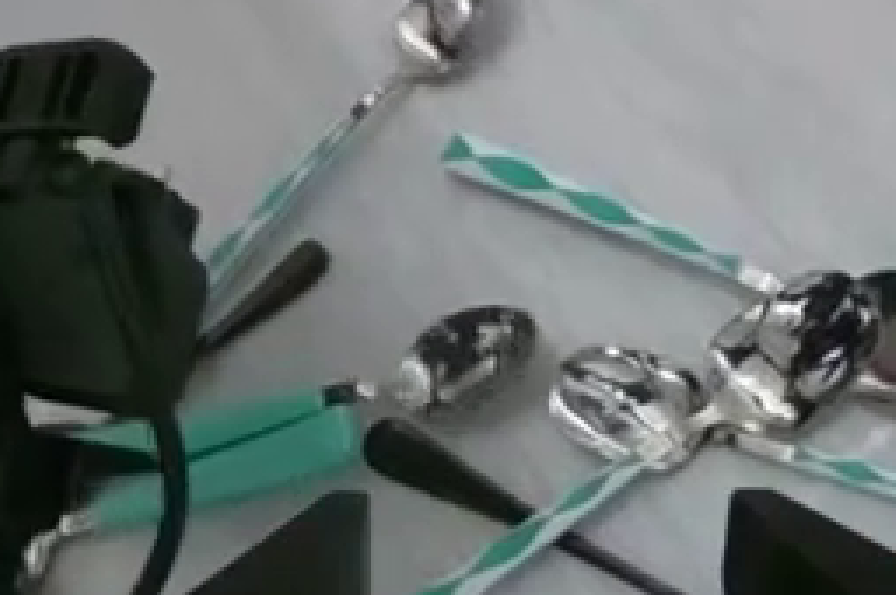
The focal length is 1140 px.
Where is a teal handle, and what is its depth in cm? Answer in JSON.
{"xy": [481, 162], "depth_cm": 40.8}
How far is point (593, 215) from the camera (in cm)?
38.6
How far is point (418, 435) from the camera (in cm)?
39.7
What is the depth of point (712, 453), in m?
0.358
